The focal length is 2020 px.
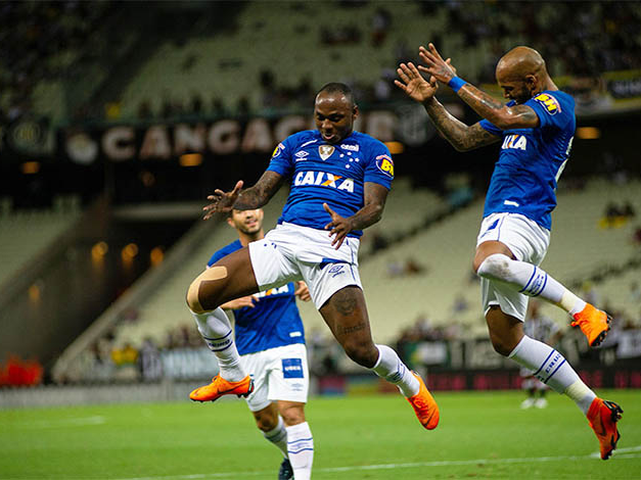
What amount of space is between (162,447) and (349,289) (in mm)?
13653

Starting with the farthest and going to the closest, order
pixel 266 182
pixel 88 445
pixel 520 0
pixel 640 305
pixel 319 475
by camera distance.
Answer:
pixel 520 0
pixel 640 305
pixel 88 445
pixel 319 475
pixel 266 182

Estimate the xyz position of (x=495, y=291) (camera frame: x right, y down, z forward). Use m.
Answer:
(1.37, 0.40, 15.76)

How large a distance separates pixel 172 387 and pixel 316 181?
4129cm

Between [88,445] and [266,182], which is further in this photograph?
[88,445]

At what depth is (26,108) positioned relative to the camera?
72.9 metres

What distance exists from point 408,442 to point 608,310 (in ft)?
89.6

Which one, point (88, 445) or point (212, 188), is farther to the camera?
point (212, 188)

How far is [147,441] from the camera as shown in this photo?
30089 millimetres

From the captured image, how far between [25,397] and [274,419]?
3904 centimetres

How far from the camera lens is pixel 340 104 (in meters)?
15.1

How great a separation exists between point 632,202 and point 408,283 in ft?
26.0

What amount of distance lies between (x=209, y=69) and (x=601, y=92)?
2226 centimetres

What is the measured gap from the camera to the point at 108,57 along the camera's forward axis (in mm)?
77673

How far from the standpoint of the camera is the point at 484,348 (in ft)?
168

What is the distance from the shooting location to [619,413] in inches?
591

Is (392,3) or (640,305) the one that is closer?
(640,305)

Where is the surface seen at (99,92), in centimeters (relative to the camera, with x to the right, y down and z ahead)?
(-837, -560, 7642)

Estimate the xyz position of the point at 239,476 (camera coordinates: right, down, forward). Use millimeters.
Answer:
(-811, 2378, 20249)

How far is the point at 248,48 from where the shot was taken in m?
76.4

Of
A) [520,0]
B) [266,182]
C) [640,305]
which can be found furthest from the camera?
[520,0]

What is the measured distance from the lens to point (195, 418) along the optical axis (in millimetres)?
40933

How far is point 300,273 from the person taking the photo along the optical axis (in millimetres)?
15312
